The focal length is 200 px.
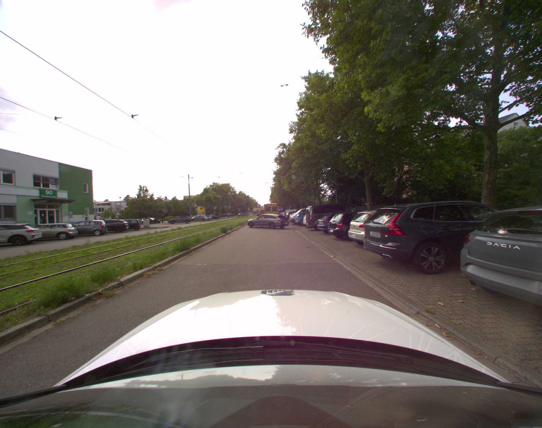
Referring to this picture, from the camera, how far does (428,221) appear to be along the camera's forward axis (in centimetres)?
482

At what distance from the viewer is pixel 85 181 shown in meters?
32.0

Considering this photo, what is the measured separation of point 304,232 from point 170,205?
1745 inches

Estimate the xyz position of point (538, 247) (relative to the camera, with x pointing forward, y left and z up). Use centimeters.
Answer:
(243, -315, -42)

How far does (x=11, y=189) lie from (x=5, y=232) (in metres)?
14.7

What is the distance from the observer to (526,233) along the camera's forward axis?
2.57 meters

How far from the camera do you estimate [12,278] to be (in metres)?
5.38

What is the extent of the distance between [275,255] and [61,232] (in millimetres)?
20617

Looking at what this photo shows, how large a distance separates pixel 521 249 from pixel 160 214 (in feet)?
166

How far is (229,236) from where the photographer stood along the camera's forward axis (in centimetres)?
1336

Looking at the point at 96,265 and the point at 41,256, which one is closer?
the point at 96,265

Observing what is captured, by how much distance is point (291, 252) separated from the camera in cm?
803

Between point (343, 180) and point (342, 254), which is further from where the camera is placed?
point (343, 180)

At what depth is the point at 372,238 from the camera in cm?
565

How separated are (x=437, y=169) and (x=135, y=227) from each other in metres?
35.0

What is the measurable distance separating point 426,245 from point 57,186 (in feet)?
134

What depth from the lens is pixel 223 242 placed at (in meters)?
10.6

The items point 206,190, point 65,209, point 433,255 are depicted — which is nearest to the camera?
point 433,255

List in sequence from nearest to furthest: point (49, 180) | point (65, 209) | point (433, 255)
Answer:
point (433, 255)
point (49, 180)
point (65, 209)

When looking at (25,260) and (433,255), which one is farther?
(25,260)

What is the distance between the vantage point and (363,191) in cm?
2706

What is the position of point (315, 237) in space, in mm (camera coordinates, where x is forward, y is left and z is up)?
(12181, -2444, -1458)

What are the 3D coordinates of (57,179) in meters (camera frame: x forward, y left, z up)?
(27.93, 29.95, 4.55)
